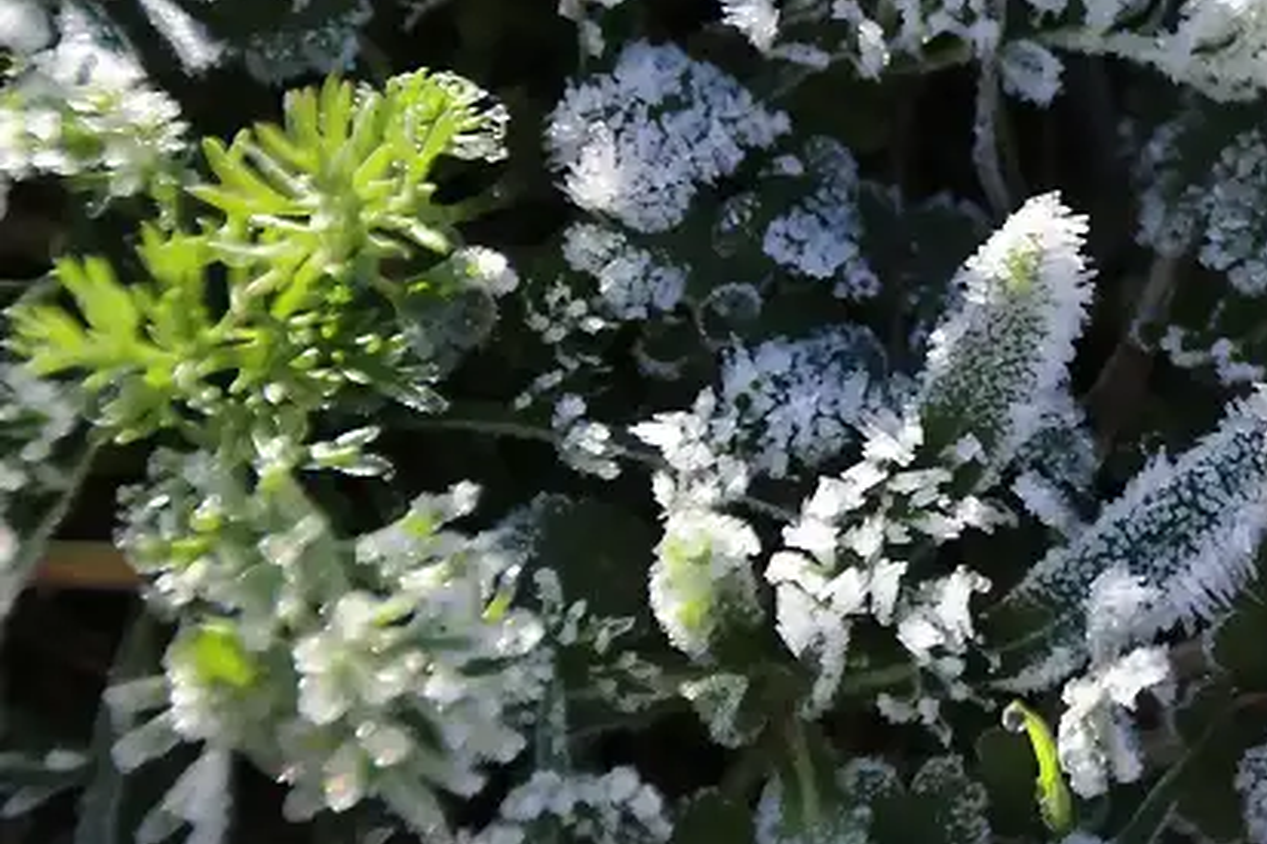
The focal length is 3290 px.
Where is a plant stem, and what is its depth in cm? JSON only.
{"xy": [553, 440], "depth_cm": 21.7}
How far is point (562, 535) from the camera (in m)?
0.215
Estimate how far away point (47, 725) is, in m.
0.221
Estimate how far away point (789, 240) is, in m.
0.221
